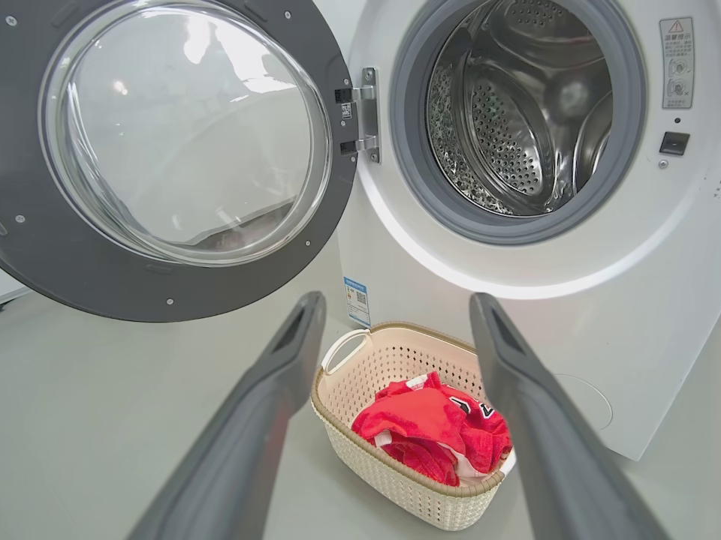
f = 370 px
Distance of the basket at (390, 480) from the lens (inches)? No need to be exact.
Approximately 17 in
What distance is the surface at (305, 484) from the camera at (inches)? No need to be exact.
Approximately 21 in
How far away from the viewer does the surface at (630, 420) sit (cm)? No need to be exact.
Approximately 47 cm
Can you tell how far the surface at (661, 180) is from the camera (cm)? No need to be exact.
Approximately 35 cm
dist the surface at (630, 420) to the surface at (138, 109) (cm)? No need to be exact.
Approximately 68 cm
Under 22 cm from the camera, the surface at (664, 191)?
No
